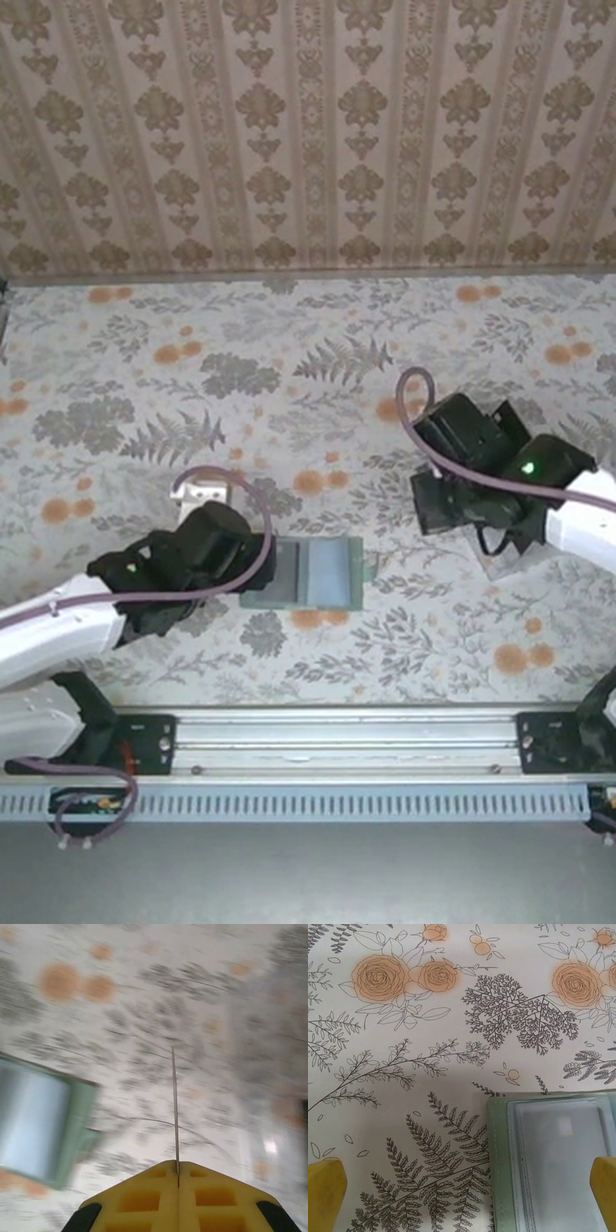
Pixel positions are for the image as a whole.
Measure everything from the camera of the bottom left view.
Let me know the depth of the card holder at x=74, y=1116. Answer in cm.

Around 24.8 cm.

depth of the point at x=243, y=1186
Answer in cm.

Around 6.8 cm.

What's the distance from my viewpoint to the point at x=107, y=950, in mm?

Around 255 mm.

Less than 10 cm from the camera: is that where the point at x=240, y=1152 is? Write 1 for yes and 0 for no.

0

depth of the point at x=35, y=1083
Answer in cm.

Around 25.5 cm.

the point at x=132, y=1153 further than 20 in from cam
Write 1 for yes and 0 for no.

0

